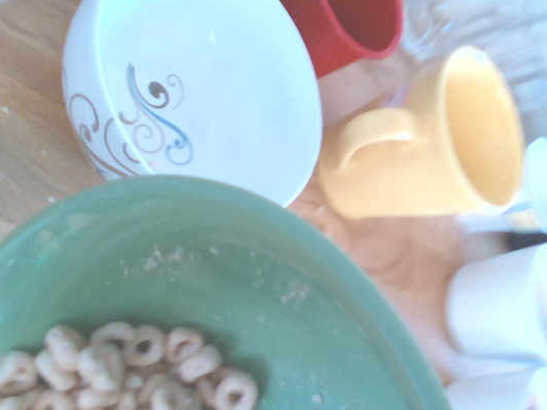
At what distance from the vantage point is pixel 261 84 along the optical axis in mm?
356

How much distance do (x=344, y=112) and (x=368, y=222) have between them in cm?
8.7

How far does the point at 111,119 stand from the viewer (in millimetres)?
251

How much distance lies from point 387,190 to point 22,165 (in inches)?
8.11

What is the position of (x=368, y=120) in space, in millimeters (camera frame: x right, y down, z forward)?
(55, -49, 357)

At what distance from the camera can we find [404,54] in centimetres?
54.9

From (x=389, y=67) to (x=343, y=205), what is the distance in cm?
16.5

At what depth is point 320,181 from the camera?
42.7 cm

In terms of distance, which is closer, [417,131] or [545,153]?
[417,131]

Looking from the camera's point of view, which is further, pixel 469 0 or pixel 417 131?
pixel 469 0

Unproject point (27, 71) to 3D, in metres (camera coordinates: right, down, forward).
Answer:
(-0.116, -0.063, 0.296)

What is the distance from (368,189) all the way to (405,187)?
0.104ft

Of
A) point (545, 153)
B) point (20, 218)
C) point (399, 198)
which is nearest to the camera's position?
point (20, 218)

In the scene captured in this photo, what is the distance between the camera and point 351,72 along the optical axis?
488mm

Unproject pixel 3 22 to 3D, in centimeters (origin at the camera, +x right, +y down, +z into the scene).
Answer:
(-12.5, -8.5, 29.2)

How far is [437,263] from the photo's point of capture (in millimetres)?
522

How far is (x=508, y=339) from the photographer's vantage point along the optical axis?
489 mm

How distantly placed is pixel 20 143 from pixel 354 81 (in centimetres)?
27.9

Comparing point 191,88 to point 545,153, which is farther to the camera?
point 545,153

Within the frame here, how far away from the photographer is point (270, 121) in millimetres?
357

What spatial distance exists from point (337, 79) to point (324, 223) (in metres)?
0.12

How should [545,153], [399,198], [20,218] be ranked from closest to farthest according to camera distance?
[20,218] < [399,198] < [545,153]

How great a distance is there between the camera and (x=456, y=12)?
1.936 feet
